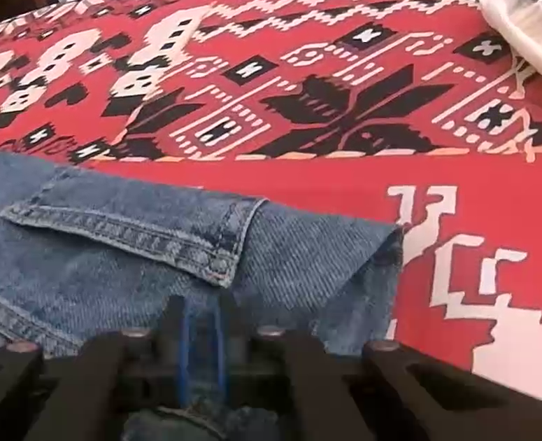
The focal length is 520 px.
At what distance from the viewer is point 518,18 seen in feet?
0.718

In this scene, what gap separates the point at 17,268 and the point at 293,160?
131 mm

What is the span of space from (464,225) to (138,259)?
12.0cm

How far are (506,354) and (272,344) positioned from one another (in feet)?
0.300

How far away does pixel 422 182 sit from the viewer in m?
0.204

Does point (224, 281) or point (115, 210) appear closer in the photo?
point (224, 281)

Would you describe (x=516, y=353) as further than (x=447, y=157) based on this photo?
No

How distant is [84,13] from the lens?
49.8cm

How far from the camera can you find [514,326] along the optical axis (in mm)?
151

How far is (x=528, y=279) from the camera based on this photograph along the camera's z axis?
0.525 ft

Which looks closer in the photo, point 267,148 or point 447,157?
point 447,157

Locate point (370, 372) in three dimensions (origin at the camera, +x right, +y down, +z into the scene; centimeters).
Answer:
(1.7, 2.5, 8.3)

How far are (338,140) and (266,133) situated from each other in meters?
0.039

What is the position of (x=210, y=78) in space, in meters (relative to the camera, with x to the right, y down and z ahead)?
(-0.037, -0.089, 0.315)

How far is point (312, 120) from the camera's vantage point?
25.4 centimetres

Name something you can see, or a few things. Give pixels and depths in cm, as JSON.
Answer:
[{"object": "red patterned bedspread", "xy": [533, 285], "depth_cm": 15.7}]

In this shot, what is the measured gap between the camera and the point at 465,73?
0.795ft

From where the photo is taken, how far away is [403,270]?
0.180 metres
